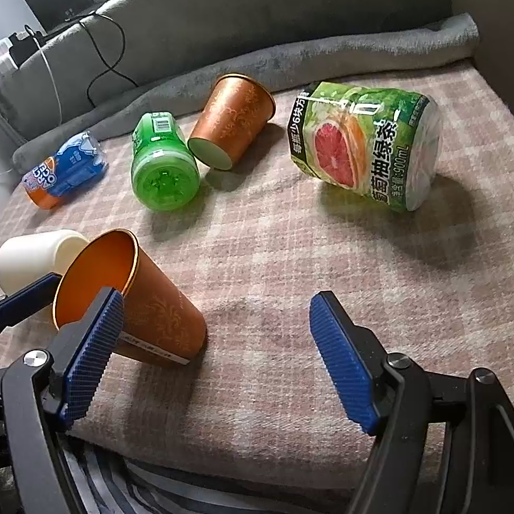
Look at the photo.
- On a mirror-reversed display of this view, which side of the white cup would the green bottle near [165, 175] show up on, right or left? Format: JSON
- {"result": "left"}
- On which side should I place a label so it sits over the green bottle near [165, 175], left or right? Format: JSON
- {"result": "left"}
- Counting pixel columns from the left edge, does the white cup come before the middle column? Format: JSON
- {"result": "yes"}
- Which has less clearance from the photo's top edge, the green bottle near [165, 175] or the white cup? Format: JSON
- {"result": "the green bottle"}
